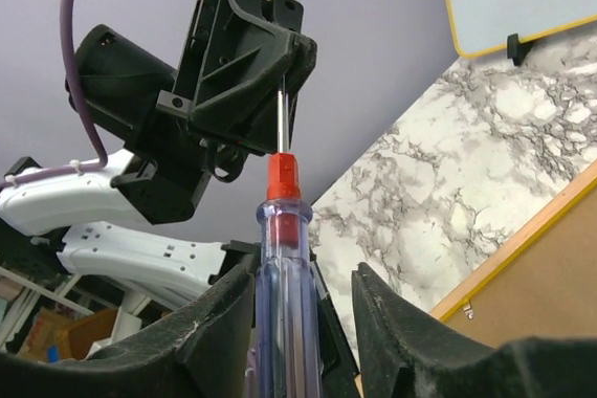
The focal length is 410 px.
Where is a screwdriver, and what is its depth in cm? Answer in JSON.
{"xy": [287, 326], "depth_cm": 12.1}
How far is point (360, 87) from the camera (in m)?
0.723
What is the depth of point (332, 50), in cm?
68.4
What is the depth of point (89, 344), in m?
2.142
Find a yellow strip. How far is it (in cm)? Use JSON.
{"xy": [564, 27], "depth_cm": 49.7}
